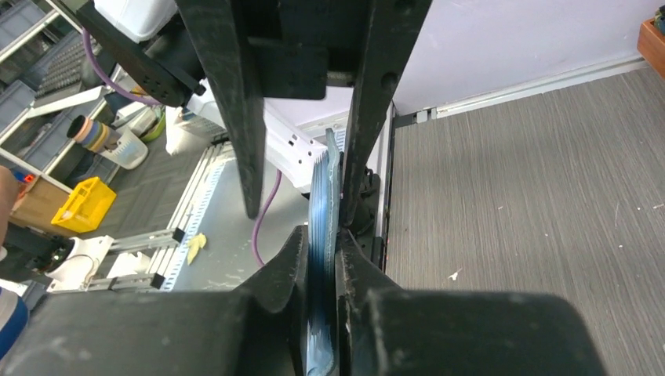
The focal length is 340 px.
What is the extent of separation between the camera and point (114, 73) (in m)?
0.546

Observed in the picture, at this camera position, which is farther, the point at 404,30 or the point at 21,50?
the point at 21,50

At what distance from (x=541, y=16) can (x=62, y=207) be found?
367.2 cm

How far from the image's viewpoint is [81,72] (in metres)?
0.553

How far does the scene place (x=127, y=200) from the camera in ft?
9.824

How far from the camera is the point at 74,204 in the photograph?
9.688ft

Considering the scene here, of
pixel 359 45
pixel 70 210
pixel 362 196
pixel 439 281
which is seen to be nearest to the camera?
pixel 359 45

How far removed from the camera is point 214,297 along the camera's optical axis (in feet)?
0.115

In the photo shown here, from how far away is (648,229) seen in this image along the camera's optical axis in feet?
1.263

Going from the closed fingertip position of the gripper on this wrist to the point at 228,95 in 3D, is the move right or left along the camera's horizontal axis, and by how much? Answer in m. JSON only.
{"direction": "left", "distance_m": 0.041}

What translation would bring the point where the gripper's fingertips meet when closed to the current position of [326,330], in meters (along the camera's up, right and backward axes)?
(-0.031, 0.002, 0.029)

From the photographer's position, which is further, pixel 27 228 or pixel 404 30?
pixel 27 228

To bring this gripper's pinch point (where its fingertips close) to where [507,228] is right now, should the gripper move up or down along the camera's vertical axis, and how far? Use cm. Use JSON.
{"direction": "down", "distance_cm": 3.1}

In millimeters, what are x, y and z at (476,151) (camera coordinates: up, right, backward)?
(68, 245, -560)

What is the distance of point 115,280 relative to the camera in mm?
793

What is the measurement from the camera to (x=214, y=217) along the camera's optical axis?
79.8 centimetres

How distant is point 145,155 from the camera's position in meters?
3.383

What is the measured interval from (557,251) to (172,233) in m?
0.750

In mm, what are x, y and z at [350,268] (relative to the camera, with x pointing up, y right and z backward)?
(-21, 6, -95)

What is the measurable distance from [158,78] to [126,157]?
11.165ft

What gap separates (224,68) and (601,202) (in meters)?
0.485

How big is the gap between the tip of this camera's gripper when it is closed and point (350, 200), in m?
0.037

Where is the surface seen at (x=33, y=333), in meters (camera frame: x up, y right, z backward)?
(-0.013, -0.028, -0.032)

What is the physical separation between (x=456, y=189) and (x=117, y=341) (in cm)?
55.1

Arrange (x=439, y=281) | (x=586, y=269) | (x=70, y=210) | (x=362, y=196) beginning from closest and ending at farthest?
(x=586, y=269), (x=439, y=281), (x=362, y=196), (x=70, y=210)

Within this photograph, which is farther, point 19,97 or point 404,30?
point 19,97

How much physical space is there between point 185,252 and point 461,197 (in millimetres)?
598
